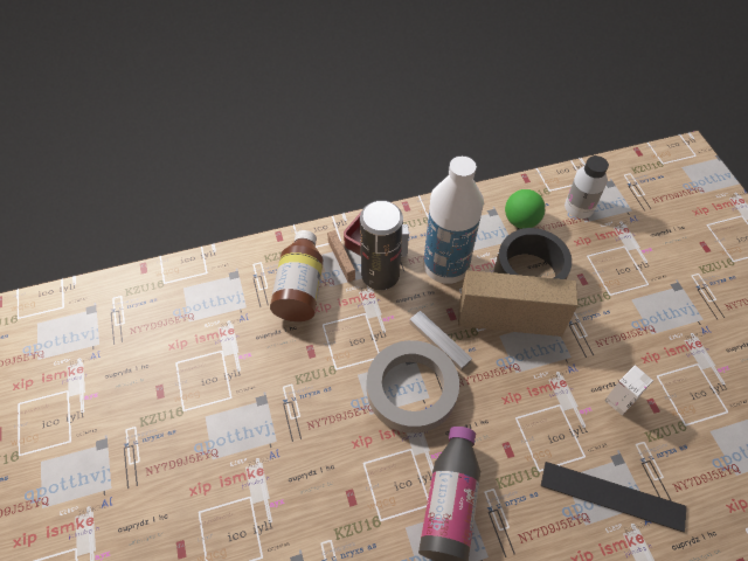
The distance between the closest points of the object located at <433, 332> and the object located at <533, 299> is 2.5 centimetres.
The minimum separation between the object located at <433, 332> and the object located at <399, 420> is 0.7 centimetres.
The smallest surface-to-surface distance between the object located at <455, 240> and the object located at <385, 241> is 3.6 centimetres.
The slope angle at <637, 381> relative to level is 0 degrees.
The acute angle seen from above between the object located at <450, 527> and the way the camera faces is 13 degrees.
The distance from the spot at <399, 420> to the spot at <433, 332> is 13.3 centimetres.
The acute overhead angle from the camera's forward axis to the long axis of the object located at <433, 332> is 42 degrees.
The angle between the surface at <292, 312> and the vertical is 0 degrees.
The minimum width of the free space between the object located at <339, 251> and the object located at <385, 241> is 0.9 centimetres.
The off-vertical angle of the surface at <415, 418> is 90 degrees.
